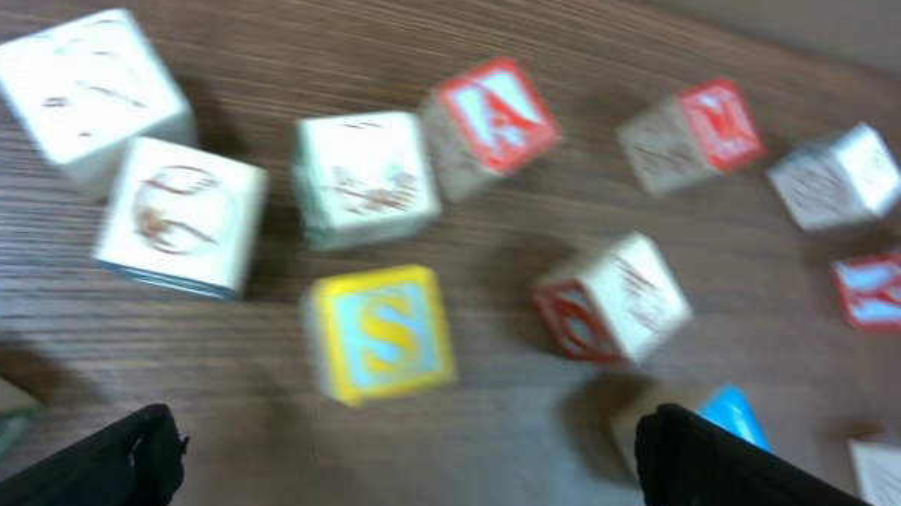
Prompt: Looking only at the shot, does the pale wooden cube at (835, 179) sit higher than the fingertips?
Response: Yes.

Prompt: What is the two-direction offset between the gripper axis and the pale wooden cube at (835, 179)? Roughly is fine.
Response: You'd go 18 cm to the right and 1 cm up.

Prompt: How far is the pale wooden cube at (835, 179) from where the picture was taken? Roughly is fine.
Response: Around 21 cm.

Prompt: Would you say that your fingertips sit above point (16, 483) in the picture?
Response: Yes.

